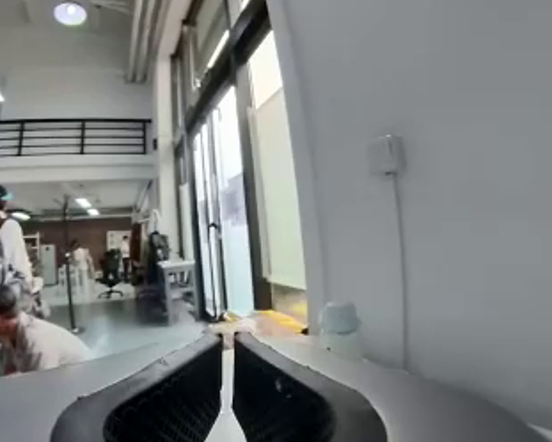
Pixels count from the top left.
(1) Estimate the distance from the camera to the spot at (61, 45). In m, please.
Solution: 3.42 m.
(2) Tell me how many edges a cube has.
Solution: A cube has 12 edges.
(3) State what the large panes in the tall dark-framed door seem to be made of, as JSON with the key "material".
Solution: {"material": "glass"}
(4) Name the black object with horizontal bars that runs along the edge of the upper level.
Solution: It is a railing.
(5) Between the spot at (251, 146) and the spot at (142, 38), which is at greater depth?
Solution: The spot at (142, 38).
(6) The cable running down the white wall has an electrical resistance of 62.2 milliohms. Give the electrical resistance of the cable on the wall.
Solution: The cable on the wall has a resistance of 62.2 milliohms.
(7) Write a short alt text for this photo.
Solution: A wide-angle view past two black gripper fingers into a bright, high-ceilinged room with tall windows, a white wall and people in the background.
